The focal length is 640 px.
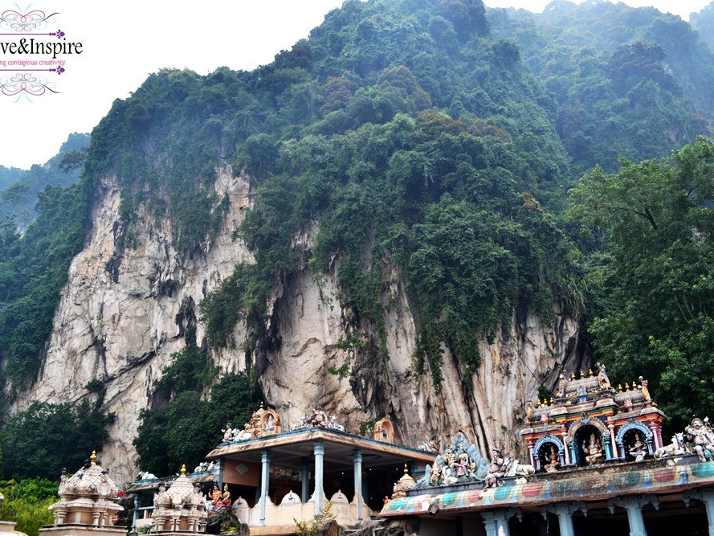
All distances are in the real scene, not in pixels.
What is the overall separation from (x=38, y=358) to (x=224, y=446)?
18299 mm

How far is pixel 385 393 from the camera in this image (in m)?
25.4

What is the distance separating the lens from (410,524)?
16.2 m

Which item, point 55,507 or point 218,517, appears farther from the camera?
point 218,517

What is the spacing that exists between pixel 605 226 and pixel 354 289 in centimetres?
1033

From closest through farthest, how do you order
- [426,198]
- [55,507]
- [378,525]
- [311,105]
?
[55,507] < [378,525] < [426,198] < [311,105]

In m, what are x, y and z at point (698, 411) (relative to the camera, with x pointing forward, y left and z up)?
(18.41, -9.87, -4.16)

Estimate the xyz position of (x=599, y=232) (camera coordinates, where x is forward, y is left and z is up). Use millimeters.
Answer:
(30559, -11630, 1694)

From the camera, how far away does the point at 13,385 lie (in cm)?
3357

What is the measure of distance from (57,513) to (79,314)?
25987 mm

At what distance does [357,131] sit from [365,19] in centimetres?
1330

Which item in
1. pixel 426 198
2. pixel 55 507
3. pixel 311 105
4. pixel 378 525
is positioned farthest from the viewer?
pixel 311 105

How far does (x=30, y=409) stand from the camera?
30825mm

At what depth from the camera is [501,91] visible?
124 feet

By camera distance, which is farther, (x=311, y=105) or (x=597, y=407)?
(x=311, y=105)

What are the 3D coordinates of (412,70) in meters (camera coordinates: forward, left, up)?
(37.76, -3.28, 11.68)

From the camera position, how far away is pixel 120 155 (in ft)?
126

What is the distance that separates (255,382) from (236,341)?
2.61m

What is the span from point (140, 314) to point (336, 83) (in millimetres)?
16873

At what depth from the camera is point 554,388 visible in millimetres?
24597

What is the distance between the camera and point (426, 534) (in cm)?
1636

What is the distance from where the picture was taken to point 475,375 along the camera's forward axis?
926 inches

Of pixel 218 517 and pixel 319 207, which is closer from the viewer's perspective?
pixel 218 517
